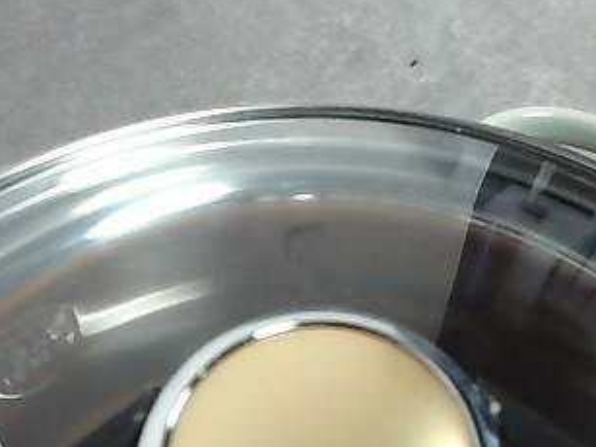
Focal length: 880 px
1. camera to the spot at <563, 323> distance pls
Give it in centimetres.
17.1 cm
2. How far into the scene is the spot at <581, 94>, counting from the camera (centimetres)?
43.4 cm
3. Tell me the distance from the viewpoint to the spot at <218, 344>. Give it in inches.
4.5 in
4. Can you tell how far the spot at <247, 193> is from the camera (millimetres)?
191 mm
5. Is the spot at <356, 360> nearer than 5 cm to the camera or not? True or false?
false
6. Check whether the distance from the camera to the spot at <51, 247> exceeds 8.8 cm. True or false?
true
